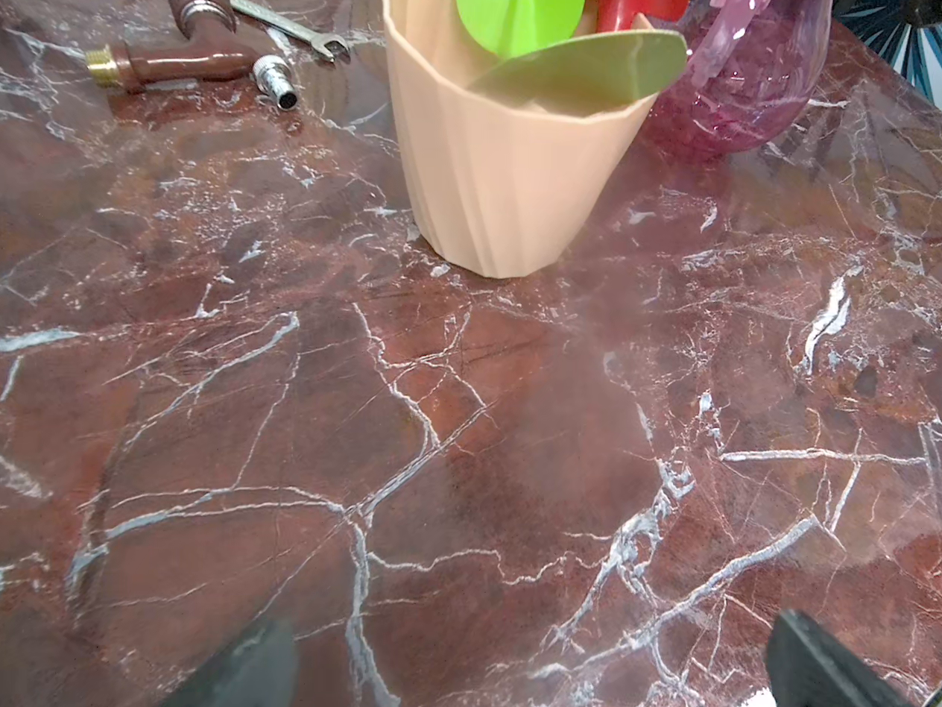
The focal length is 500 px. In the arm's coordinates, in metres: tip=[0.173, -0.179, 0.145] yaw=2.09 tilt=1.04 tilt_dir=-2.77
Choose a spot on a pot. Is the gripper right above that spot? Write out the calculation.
Pot: at (494, 176)
Where the gripper would land: (448, 660)
Gap right in the image: about -0.003 m
Gap up in the image: about 0.180 m
Image right, in the arm's axes = (cos(yaw), sin(yaw)) = (cos(2.09), sin(2.09)) = (-0.496, 0.868)
Image up, in the arm's axes = (-sin(yaw), cos(yaw)) = (-0.868, -0.496)
Move = gap right * image right + gap up * image up = -0.003 * (-0.496, 0.868) + 0.180 * (-0.868, -0.496) = (-0.155, -0.092) m
New position = tip + move = (0.173, -0.179) + (-0.155, -0.092) = (0.018, -0.271) m
Length of the move = sqrt((-0.155)^2 + (-0.092)^2) = 0.180 m
Lined up (within 0.02 m)? 0.180 >= 0.02, so no
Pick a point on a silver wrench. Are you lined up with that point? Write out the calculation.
Silver wrench: at (286, 25)
Where the gripper would land: (448, 660)
Gap right in the image: about -0.157 m
Gap up in the image: about 0.395 m
Image right, in the arm's axes = (cos(yaw), sin(yaw)) = (cos(2.09), sin(2.09)) = (-0.496, 0.868)
Image up, in the arm's axes = (-sin(yaw), cos(yaw)) = (-0.868, -0.496)
Move = gap right * image right + gap up * image up = -0.157 * (-0.496, 0.868) + 0.395 * (-0.868, -0.496) = (-0.265, -0.332) m
New position = tip + move = (0.173, -0.179) + (-0.265, -0.332) = (-0.092, -0.511) m
Length of the move = sqrt((-0.265)^2 + (-0.332)^2) = 0.425 m
Lined up (within 0.02 m)? 0.425 >= 0.02, so no
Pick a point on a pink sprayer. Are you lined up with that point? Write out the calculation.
Pink sprayer: at (750, 44)
Where the gripper would land: (448, 660)
Gap right in the image: about 0.182 m
Gap up in the image: about 0.366 m
Image right, in the arm's axes = (cos(yaw), sin(yaw)) = (cos(2.09), sin(2.09)) = (-0.496, 0.868)
Image up, in the arm's axes = (-sin(yaw), cos(yaw)) = (-0.868, -0.496)
Move = gap right * image right + gap up * image up = 0.182 * (-0.496, 0.868) + 0.366 * (-0.868, -0.496) = (-0.408, -0.024) m
New position = tip + move = (0.173, -0.179) + (-0.408, -0.024) = (-0.235, -0.203) m
Length of the move = sqrt((-0.408)^2 + (-0.024)^2) = 0.409 m
Lined up (within 0.02 m)? 0.409 >= 0.02, so no
